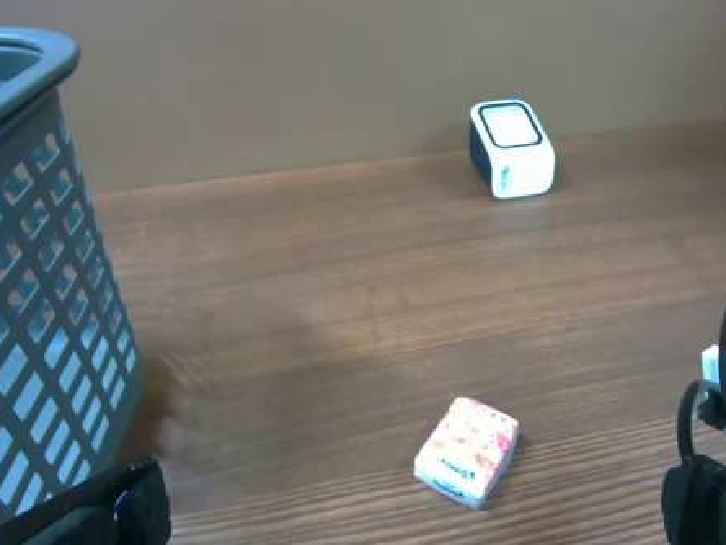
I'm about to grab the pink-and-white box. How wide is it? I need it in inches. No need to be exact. approximately 2 inches
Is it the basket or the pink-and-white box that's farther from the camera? the pink-and-white box
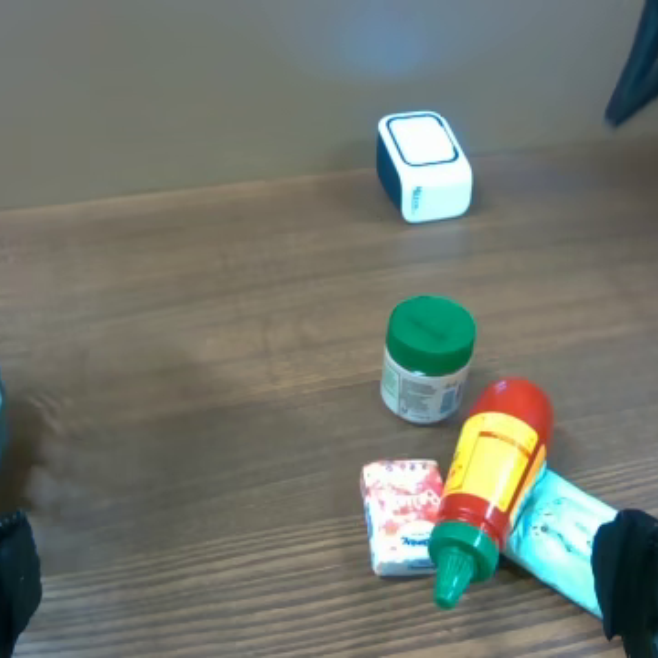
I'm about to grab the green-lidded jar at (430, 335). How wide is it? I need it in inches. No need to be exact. approximately 2 inches
